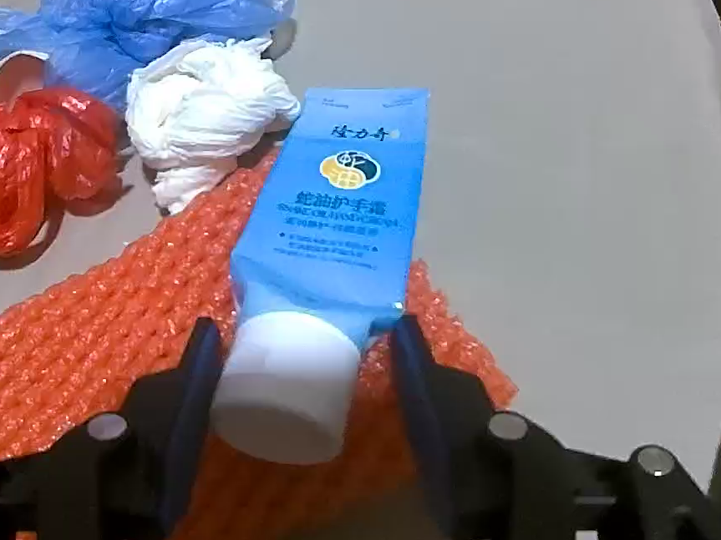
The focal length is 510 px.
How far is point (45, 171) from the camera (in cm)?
16.4
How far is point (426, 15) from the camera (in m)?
0.226
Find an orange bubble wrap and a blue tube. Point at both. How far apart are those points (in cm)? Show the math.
Orange bubble wrap: at (59, 359), depth: about 13.0 cm
Blue tube: at (319, 264), depth: about 12.6 cm
Difference across the image: about 7.9 cm
Depth difference = 13.0 - 12.6 = 0.4 cm
Distance = sqrt(difference across the image^2 + depth difference^2) = sqrt(7.9^2 + 0.4^2) = 7.9 cm
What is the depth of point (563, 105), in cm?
18.2
